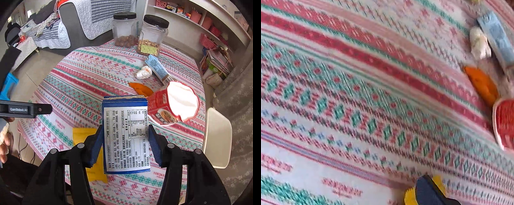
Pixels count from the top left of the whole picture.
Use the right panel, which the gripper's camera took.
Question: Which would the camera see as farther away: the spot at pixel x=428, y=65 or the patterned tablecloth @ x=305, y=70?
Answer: The spot at pixel x=428, y=65.

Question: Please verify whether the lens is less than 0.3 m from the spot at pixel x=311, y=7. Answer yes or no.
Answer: Yes.

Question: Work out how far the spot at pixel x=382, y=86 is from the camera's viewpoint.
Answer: 21.8 cm.

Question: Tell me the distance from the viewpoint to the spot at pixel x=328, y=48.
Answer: 20.2 cm.

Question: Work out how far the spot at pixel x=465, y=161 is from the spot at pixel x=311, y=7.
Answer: 26.8 cm.

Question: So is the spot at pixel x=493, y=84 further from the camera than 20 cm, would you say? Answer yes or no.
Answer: Yes.

